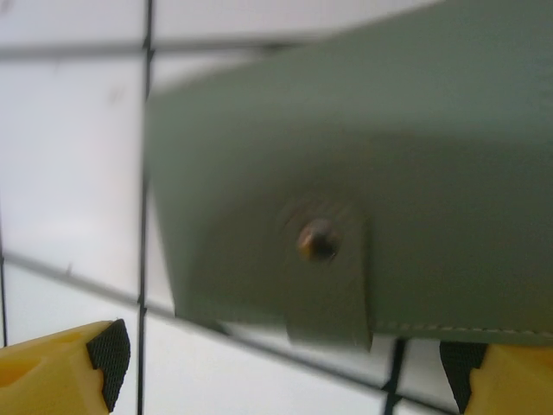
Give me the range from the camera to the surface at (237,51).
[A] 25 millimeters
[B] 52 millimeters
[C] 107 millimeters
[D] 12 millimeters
[C]
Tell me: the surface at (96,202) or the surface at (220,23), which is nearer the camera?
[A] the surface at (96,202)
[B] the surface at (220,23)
[B]
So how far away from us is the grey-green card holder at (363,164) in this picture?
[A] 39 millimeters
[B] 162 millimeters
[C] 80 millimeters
[C]
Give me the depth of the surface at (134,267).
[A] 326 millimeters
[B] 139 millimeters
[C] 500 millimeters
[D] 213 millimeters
[B]
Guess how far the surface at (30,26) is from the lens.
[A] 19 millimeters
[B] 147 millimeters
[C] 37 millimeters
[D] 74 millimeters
[B]
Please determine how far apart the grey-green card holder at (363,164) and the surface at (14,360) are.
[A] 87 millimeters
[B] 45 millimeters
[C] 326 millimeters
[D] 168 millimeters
[A]
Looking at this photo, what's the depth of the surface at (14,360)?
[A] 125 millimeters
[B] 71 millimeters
[B]
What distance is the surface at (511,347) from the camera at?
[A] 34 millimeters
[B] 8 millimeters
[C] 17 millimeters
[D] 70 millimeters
[D]
